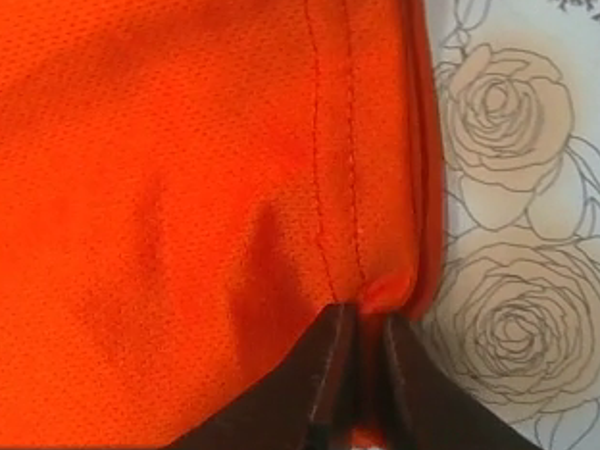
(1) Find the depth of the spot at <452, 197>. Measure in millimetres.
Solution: 145
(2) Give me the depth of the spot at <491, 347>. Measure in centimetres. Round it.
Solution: 15
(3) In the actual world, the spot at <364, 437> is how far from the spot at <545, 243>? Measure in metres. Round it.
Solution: 0.05
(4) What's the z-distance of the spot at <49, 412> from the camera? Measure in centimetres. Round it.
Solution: 16
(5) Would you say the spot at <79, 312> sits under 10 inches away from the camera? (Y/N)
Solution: Y
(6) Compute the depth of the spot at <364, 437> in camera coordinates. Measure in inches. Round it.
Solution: 6
